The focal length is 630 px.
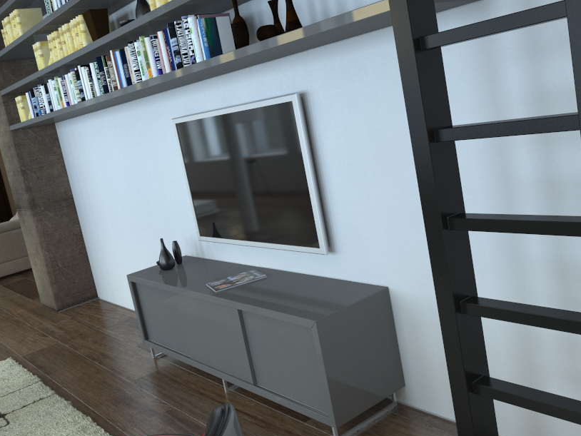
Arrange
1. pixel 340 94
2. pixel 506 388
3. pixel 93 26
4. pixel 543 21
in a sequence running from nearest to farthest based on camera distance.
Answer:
pixel 543 21 → pixel 506 388 → pixel 340 94 → pixel 93 26

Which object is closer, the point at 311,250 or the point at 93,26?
the point at 311,250

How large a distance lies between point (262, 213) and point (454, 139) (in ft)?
5.98

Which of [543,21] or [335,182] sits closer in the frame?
[543,21]

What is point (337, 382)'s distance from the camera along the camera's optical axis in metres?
2.76

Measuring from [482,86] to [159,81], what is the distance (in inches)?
69.2

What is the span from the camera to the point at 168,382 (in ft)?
12.8

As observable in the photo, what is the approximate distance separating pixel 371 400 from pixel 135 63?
223cm

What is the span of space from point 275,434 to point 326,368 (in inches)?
21.3

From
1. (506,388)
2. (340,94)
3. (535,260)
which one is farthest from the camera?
(340,94)

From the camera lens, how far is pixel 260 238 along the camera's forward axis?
359 cm

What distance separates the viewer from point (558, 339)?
7.52ft

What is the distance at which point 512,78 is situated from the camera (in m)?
2.16

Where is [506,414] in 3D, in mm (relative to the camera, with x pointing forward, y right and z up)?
(2581, 883, -805)

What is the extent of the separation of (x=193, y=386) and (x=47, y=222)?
2.95 meters

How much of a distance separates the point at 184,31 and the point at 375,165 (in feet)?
3.85

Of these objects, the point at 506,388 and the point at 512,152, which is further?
the point at 512,152

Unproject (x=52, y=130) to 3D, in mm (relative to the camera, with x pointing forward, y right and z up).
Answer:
(5986, -2233, 818)

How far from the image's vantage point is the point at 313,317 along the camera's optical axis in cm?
273

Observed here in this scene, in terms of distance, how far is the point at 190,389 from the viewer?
3.73 metres

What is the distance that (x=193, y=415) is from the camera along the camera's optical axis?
11.2 ft

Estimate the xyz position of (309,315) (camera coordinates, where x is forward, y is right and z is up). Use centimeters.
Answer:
(276, 8, -43)

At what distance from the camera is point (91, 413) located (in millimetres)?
3684
